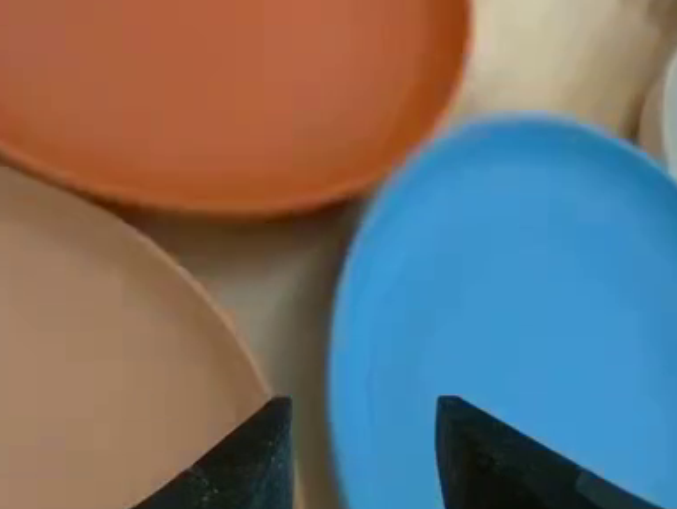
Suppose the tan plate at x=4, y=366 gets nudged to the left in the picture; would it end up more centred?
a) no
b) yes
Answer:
a
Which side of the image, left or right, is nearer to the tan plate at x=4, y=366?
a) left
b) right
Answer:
a
